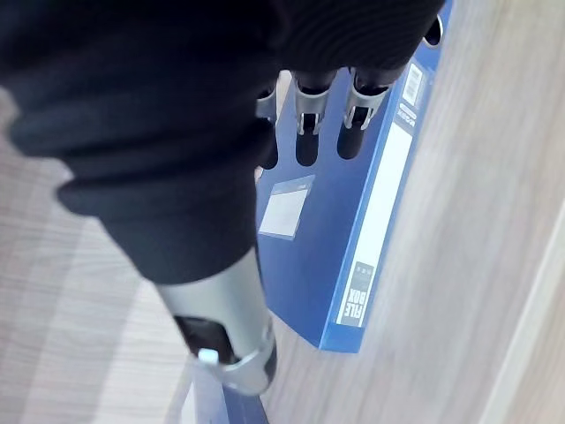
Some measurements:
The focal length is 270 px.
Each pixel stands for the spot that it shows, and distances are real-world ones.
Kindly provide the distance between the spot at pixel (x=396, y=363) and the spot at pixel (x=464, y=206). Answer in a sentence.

The distance of the spot at pixel (x=396, y=363) from the spot at pixel (x=464, y=206) is about 8.4 centimetres.

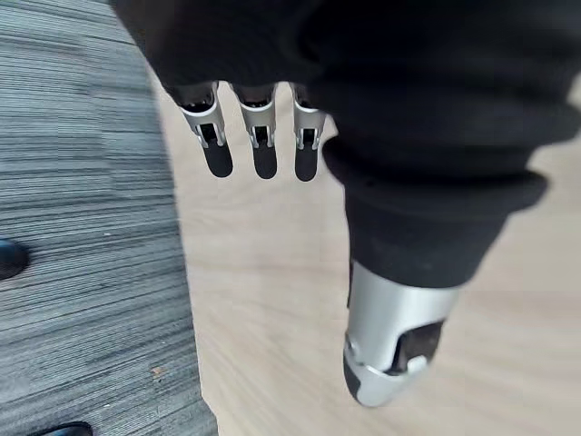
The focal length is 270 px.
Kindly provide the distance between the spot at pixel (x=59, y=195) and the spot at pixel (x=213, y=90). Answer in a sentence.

The distance of the spot at pixel (x=59, y=195) from the spot at pixel (x=213, y=90) is about 56.1 centimetres.

